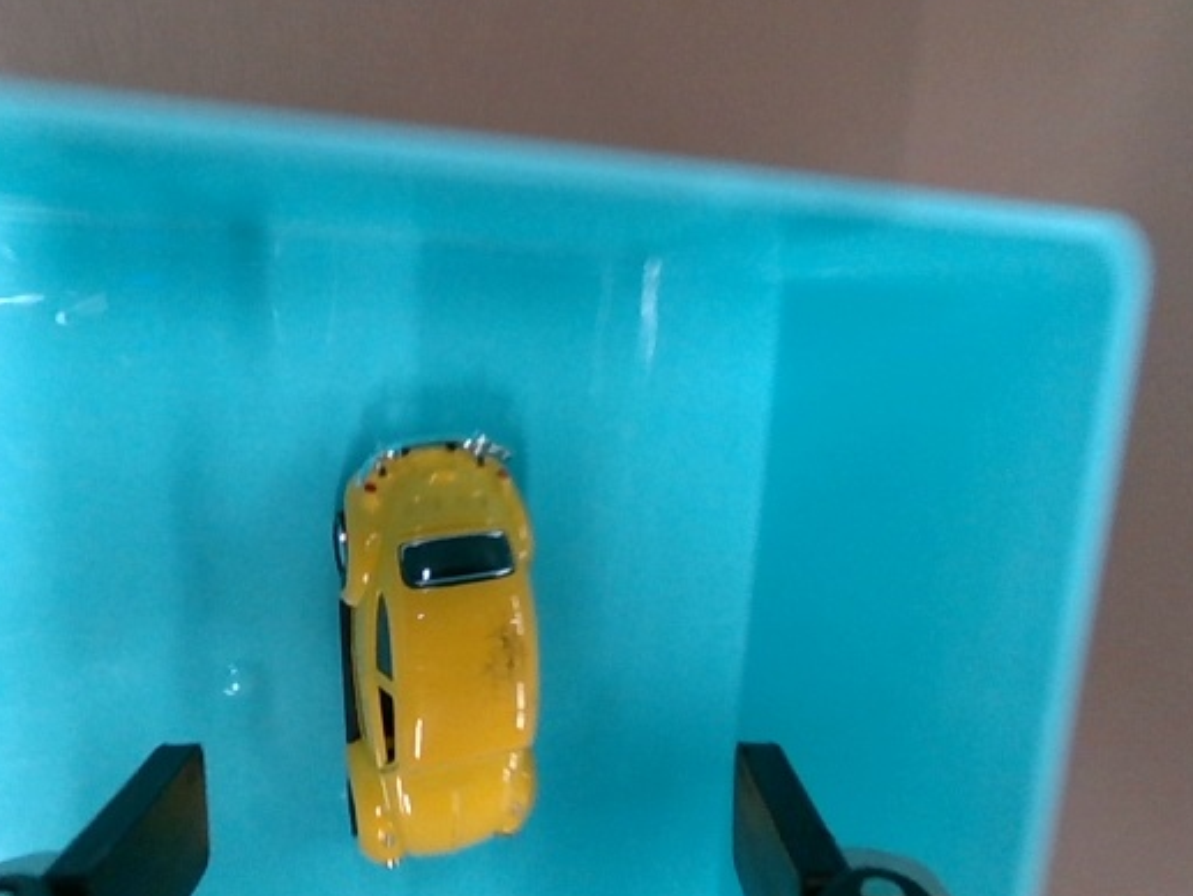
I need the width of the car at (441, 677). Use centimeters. 4.5 cm
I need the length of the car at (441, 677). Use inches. 3.7 in
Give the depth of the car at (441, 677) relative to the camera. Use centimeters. 19.3 cm
